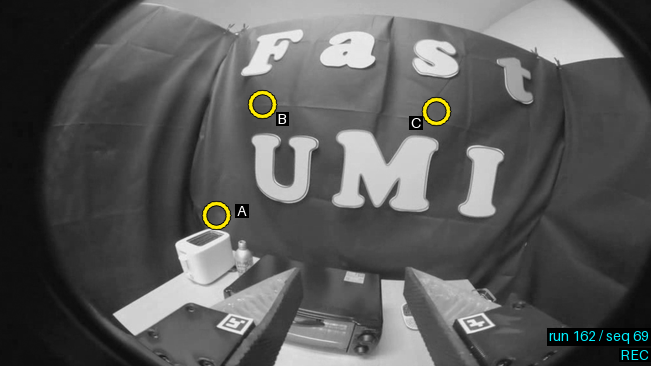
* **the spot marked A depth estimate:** 38 inches
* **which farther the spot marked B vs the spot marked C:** the spot marked B
